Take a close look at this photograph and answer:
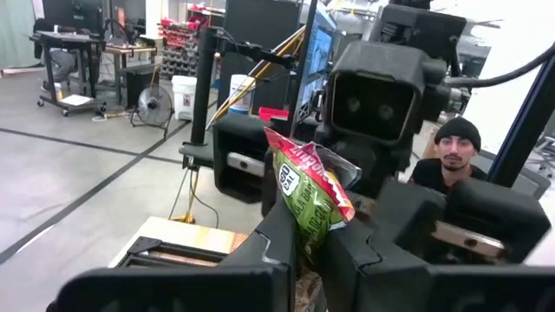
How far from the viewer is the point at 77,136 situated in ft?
9.934

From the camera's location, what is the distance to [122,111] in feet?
12.036

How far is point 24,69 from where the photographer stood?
13.784 feet

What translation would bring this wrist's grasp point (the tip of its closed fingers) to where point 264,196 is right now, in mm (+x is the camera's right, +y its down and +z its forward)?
(-20, 5, 68)

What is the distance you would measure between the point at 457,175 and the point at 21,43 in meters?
5.588

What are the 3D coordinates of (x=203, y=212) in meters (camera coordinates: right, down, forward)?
(-0.590, 0.417, 2.160)

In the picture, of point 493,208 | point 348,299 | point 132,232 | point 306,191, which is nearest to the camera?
point 348,299

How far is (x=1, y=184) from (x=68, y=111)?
1671 mm

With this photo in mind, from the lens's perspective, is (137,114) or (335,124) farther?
(137,114)

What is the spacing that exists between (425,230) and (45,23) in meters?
4.627

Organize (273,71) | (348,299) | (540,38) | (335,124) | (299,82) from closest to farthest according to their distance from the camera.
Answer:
1. (348,299)
2. (335,124)
3. (299,82)
4. (273,71)
5. (540,38)

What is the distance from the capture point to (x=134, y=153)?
2.887 m

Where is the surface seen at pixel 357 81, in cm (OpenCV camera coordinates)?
(4.2, -4.1, 15.1)

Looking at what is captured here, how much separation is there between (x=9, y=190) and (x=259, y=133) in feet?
9.122

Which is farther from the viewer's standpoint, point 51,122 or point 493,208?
point 51,122

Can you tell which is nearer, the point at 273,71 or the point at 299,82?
the point at 299,82

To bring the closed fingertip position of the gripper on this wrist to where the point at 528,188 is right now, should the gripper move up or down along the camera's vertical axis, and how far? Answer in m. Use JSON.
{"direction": "down", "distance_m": 0.132}

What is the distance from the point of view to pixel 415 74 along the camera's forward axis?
144 mm

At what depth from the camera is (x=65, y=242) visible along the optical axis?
1725 millimetres

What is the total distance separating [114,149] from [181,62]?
1.979m

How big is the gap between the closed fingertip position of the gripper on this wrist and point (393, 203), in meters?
0.058

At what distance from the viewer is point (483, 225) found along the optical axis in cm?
14.7

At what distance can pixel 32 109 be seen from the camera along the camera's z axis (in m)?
3.469

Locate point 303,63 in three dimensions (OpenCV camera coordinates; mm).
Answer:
(68, -280, 826)

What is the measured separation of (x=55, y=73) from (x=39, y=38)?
0.423 metres

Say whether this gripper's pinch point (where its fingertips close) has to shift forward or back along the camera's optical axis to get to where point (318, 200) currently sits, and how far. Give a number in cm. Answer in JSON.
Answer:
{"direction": "back", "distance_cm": 2.9}

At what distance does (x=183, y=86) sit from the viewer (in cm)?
350.3
